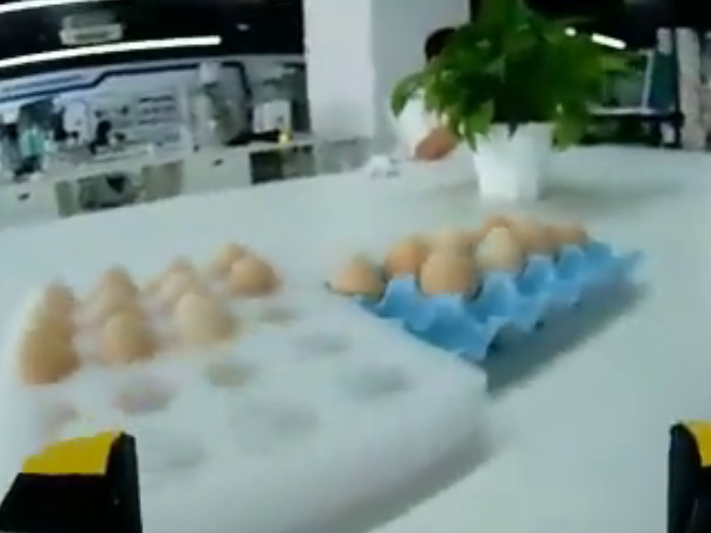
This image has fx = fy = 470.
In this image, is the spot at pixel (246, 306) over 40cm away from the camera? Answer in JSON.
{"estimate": false}
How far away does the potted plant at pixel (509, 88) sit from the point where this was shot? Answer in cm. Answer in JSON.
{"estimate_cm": 67.2}
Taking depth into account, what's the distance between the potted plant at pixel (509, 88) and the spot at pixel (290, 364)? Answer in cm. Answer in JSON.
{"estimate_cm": 60.2}
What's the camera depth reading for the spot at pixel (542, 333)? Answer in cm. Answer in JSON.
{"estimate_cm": 31.6}
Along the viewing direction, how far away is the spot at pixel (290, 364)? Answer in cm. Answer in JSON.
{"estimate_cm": 24.9}
